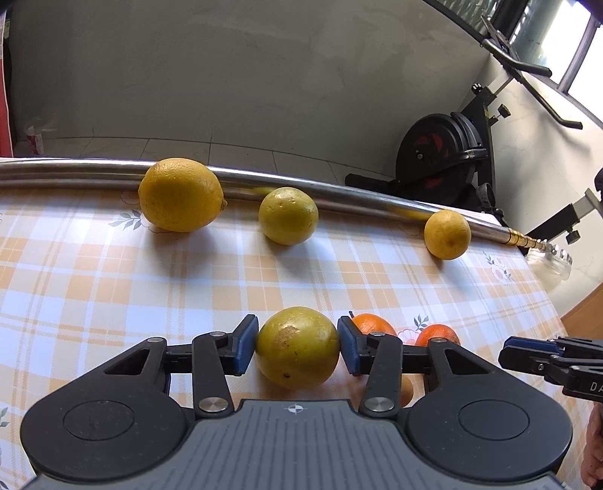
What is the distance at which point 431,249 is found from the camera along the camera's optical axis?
287 mm

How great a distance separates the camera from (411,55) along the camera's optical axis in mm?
974

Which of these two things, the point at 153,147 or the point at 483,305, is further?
the point at 153,147

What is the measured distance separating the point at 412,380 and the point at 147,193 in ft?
0.763

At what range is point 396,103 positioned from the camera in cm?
116.7

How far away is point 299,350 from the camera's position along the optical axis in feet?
0.407

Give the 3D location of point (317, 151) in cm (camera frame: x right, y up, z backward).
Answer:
(10.2, 51.4, -133.8)

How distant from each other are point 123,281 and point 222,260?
0.248 ft

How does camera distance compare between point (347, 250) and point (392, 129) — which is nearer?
point (347, 250)

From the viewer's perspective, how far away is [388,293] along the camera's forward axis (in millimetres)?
236

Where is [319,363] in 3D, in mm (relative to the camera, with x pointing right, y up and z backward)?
(11, -51, -126)

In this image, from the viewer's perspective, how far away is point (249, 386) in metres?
0.151

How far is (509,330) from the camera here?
0.259 meters

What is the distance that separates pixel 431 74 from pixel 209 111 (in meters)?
1.063

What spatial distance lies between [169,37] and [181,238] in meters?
1.079

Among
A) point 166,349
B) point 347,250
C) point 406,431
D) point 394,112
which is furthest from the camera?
point 394,112

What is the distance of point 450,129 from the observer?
3.172 ft
